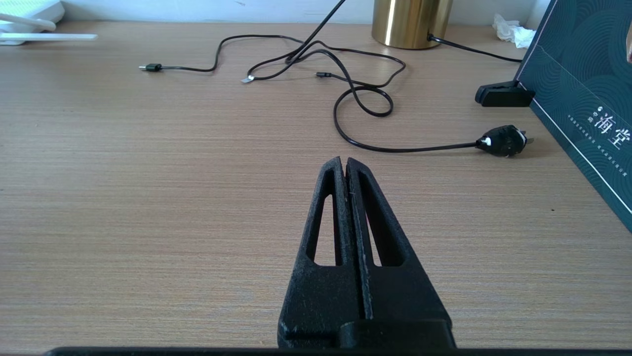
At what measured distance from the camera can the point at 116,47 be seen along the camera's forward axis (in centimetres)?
49.9

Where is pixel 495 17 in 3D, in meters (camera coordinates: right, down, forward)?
(0.294, -0.266, 0.519)

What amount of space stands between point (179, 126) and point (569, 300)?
38.3 cm

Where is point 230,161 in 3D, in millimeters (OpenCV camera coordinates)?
(-85, -18, 315)

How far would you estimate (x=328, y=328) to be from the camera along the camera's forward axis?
6.6cm

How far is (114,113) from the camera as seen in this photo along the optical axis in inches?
14.75

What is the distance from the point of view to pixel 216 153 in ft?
1.06

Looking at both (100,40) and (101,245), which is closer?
(101,245)

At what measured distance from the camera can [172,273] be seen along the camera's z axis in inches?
9.09

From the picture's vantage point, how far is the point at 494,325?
20.6 centimetres

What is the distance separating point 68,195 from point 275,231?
193 mm

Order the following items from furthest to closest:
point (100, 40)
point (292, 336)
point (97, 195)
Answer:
point (100, 40), point (97, 195), point (292, 336)

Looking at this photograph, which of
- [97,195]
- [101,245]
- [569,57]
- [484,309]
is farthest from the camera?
[569,57]

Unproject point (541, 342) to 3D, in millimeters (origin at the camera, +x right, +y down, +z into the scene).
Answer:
(142, 102, 199)

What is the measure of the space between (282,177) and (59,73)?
15.04 inches

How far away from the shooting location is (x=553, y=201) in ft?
0.93

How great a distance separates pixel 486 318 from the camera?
20.9 cm

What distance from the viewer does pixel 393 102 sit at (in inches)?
15.44

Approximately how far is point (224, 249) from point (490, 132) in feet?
0.90

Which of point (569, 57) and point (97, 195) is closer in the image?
point (97, 195)

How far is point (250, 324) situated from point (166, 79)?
0.36m

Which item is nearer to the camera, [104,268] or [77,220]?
[104,268]

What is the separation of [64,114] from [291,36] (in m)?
0.34
